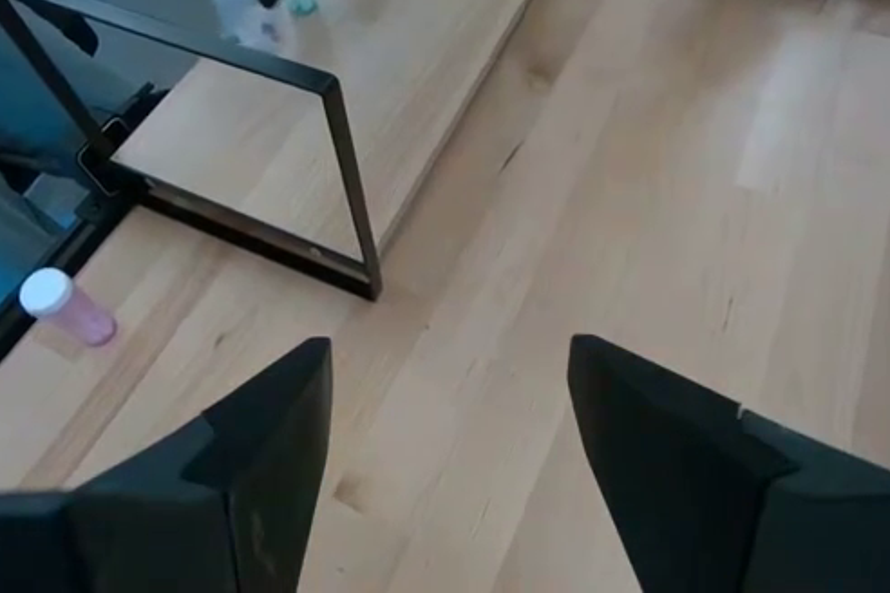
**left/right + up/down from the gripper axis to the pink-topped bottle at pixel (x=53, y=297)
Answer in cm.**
Move 21.1 centimeters left and 7.5 centimeters down.

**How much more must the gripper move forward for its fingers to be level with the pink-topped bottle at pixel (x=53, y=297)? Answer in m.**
0.200 meters.

